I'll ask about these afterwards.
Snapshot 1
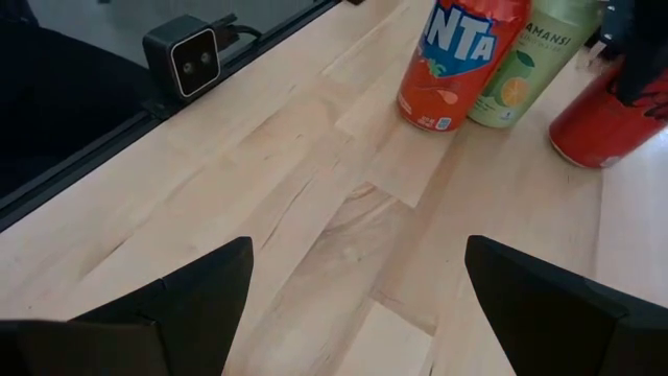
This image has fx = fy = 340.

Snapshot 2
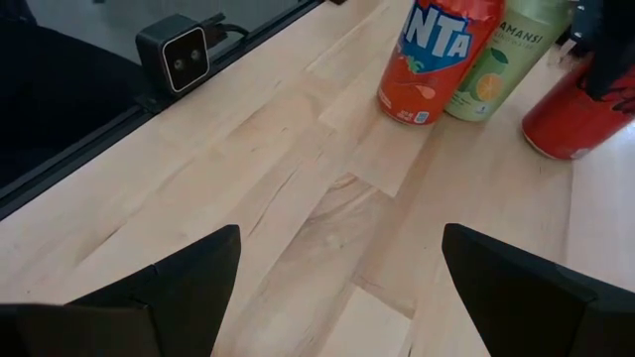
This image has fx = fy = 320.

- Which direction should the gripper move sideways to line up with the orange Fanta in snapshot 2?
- Right
